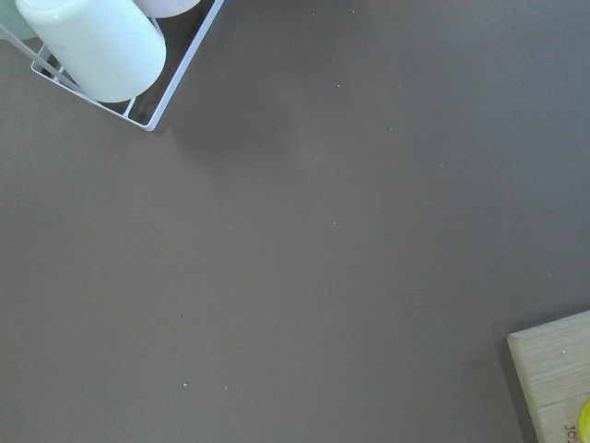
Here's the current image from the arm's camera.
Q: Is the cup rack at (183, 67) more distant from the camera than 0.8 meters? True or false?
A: false
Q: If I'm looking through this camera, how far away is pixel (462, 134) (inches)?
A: 16.2 inches
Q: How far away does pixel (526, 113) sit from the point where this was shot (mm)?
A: 413 millimeters
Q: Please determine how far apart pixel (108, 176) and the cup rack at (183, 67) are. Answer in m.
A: 0.128 meters
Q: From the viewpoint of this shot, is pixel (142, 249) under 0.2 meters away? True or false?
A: false
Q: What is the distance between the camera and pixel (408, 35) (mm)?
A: 422 millimeters
